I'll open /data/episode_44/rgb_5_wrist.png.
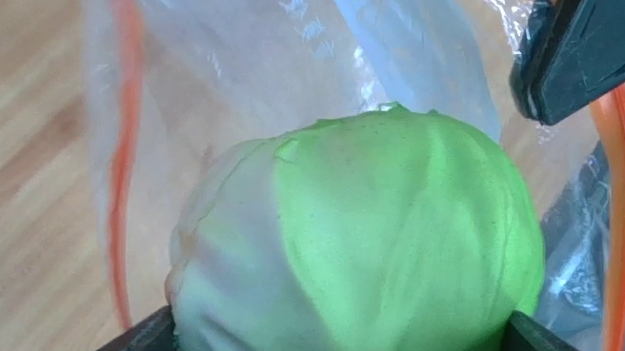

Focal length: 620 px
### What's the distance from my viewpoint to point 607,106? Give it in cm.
16.4

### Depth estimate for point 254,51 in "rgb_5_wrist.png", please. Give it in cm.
36.4

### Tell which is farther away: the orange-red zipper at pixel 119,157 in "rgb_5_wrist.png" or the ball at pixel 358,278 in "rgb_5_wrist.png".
orange-red zipper

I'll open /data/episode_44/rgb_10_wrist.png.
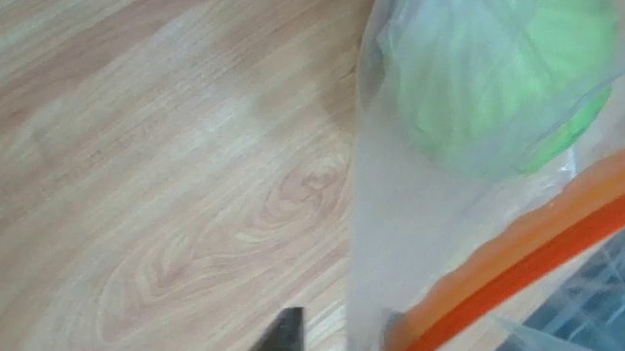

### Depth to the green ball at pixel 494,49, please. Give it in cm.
32.2

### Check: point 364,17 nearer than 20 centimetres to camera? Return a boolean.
false

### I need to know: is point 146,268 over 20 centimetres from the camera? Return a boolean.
true

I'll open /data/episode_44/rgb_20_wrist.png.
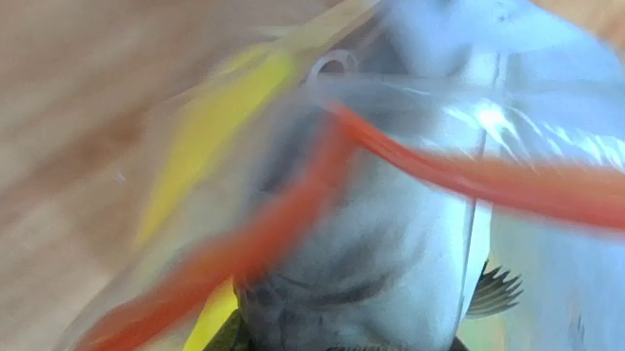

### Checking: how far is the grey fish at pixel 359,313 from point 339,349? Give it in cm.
0.8

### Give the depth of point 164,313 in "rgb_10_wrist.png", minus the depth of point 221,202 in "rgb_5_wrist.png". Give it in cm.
14.4

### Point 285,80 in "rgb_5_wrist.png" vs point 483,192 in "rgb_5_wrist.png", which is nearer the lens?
point 483,192 in "rgb_5_wrist.png"

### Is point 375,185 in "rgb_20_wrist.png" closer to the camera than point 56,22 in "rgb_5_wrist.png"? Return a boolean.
true

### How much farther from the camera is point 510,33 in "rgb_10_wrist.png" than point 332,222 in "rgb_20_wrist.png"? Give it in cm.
21.7

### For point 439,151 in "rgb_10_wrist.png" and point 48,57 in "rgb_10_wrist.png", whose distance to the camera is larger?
point 439,151 in "rgb_10_wrist.png"

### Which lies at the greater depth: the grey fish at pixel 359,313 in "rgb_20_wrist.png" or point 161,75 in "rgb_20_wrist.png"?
point 161,75 in "rgb_20_wrist.png"

